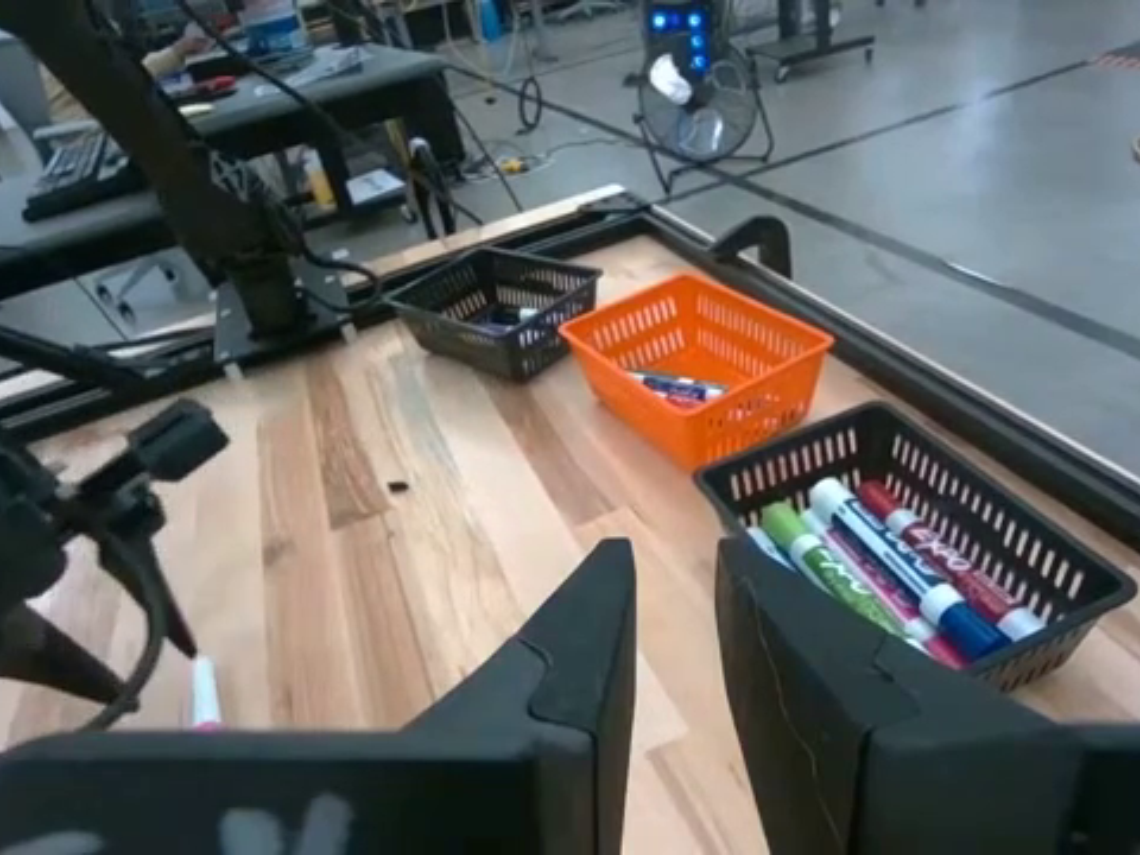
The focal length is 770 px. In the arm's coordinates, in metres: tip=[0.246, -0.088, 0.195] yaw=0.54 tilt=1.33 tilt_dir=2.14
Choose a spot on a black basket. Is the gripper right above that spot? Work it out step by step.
Black basket: pixel (863, 447)
Where the gripper would land: below the image
Error right in the image ≈ 0.105 m
Error up in the image ≈ 0.246 m
Image right, in the arm's axes = (cos(yaw), sin(yaw)) = (cos(0.54), sin(0.54)) = (0.858, 0.514)
Image up, in the arm's axes = (-sin(yaw), cos(yaw)) = (-0.514, 0.858)
Move = error right * image right + error up * image up = 0.105 * (0.858, 0.514) + 0.246 * (-0.514, 0.858) = (-0.036, 0.265) m
Goal = tip + move = (0.246, -0.088) + (-0.036, 0.265) = (0.210, 0.177) m
Length of the move = sqrt((-0.036)^2 + 0.265^2) = 0.267 m
Lined up (within 0.02 m)? 0.267 >= 0.02, so no
